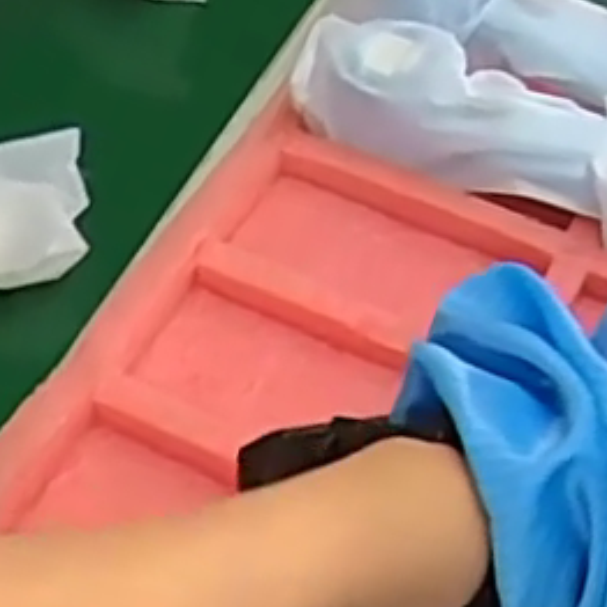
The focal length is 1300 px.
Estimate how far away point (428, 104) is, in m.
0.59
